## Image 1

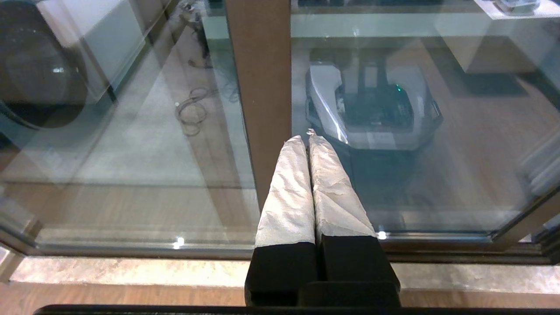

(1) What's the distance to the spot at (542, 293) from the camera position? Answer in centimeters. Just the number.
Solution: 105.4
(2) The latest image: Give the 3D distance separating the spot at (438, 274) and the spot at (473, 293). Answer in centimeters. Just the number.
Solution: 12.9
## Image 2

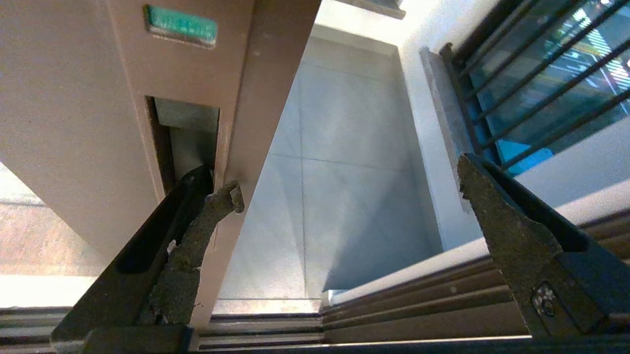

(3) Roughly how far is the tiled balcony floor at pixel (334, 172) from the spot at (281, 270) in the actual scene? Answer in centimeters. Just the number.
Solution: 57.2
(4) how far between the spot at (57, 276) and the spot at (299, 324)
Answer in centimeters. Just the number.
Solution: 85.0
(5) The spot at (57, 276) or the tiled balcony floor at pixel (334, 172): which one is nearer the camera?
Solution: spot at (57, 276)
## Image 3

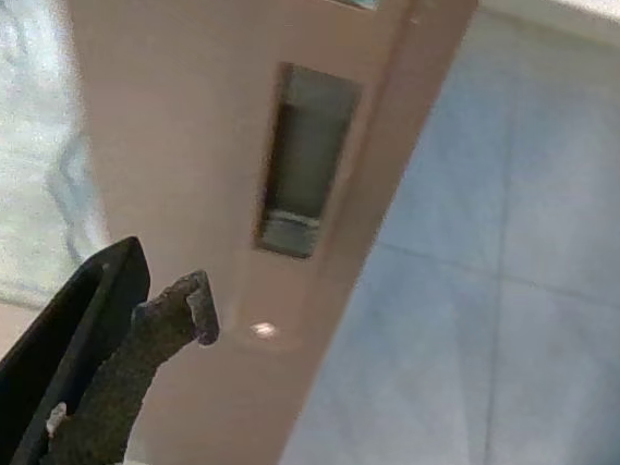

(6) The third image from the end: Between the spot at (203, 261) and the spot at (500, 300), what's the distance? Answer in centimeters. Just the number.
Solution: 111.9
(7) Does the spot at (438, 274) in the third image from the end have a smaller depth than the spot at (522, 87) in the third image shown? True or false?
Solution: true
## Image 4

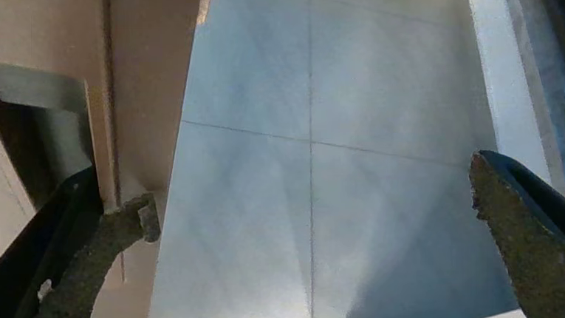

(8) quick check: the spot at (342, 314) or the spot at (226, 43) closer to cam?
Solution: spot at (342, 314)
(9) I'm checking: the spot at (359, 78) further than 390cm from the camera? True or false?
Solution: false
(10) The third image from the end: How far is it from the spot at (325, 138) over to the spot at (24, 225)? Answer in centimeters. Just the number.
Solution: 127.6
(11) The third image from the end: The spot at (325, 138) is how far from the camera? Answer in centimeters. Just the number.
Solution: 169.4
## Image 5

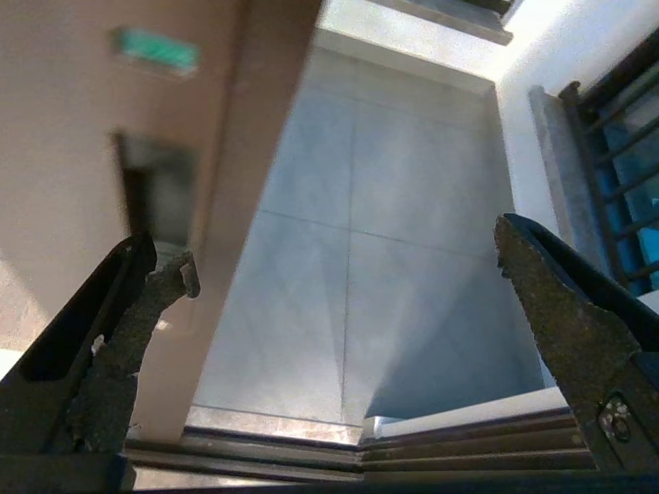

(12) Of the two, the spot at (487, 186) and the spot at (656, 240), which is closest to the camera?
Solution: spot at (656, 240)
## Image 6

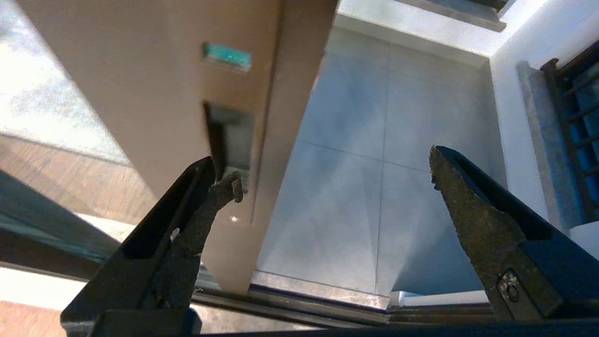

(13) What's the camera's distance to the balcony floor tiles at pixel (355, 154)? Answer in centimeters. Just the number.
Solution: 157.8
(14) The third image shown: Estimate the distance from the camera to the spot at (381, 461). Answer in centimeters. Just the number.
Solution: 134.2
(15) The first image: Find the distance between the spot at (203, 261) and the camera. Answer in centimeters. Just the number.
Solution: 110.6
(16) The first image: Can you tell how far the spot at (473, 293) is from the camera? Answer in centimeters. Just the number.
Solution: 105.9
